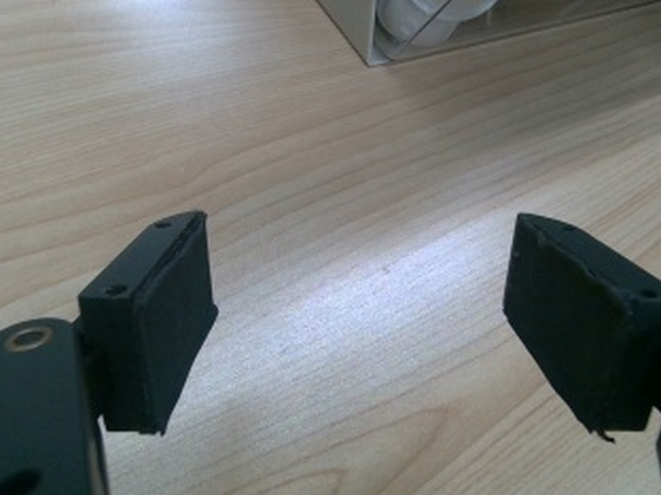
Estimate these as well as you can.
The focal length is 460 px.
Question: Could you estimate how far the spot at pixel (41, 111) is from the camera?
Answer: about 0.197 meters

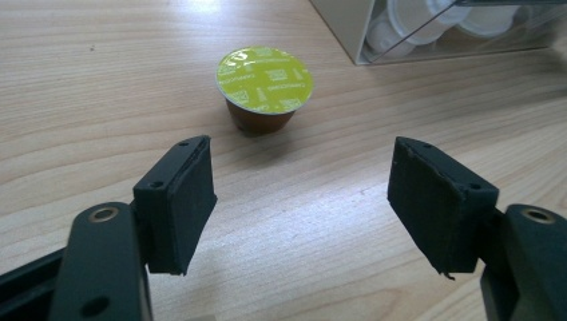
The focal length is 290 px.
Question: Could you estimate how far the spot at pixel (175, 226) is from the camera?
Answer: about 0.074 meters

